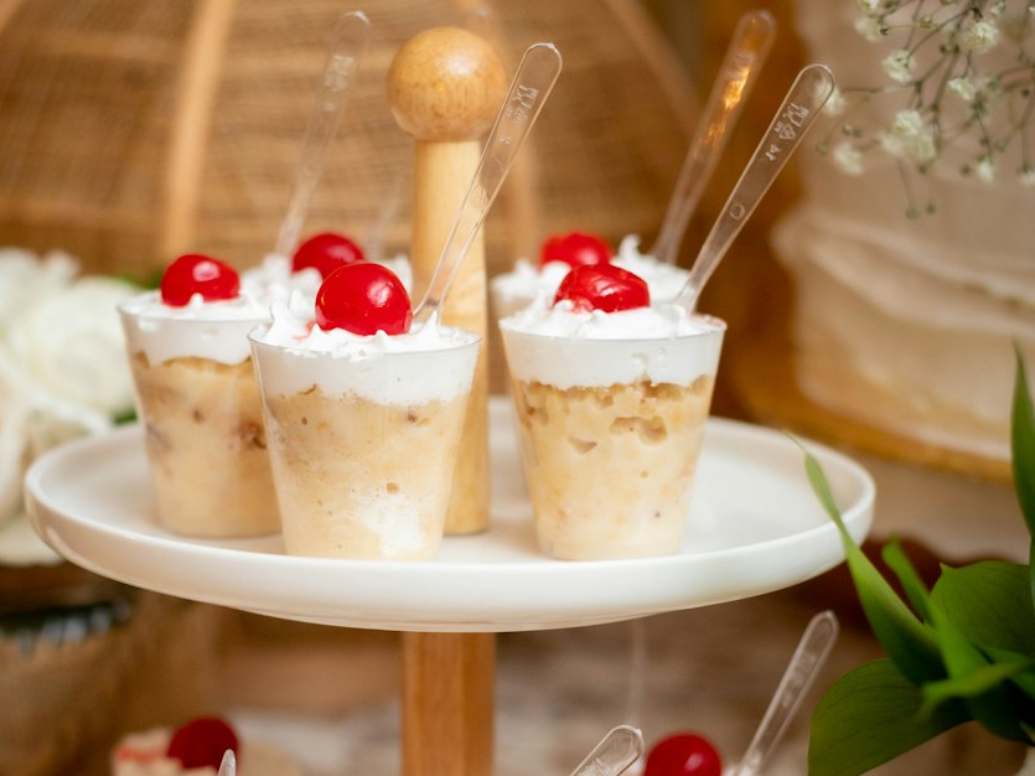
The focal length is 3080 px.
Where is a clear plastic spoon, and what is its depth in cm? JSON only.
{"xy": [492, 167], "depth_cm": 73.4}
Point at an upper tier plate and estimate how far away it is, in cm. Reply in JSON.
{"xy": [466, 573], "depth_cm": 70.8}
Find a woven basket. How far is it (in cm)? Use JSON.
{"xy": [25, 712], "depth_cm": 99.2}
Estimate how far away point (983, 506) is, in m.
0.99
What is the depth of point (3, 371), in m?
0.95
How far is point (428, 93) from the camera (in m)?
0.75
